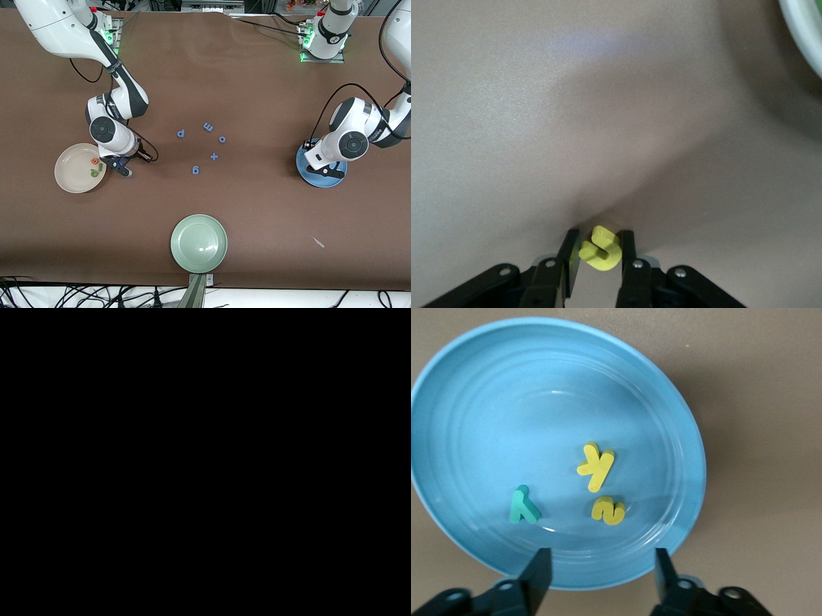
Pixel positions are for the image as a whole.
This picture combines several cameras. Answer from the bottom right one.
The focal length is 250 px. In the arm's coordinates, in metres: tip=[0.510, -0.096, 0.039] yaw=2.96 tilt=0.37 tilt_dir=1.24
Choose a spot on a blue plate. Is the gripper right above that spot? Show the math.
Blue plate: at (488, 390)
Going straight down, the gripper lands at: (607, 525)
Offset right in the image ≈ -0.072 m
Offset up in the image ≈ 0.103 m
Image right, in the arm's axes = (cos(yaw), sin(yaw)) = (cos(2.96), sin(2.96)) = (-0.984, 0.181)
Image up, in the arm's axes = (-sin(yaw), cos(yaw)) = (-0.181, -0.984)
Move = offset right * image right + offset up * image up = -0.072 * (-0.984, 0.181) + 0.103 * (-0.181, -0.984) = (0.052, -0.114) m
Target = tip + move = (0.510, -0.096) + (0.052, -0.114) = (0.562, -0.210) m
Distance to move = sqrt(0.052^2 + (-0.114)^2) = 0.125 m
Lined up (within 0.02 m)? 0.125 >= 0.02, so no
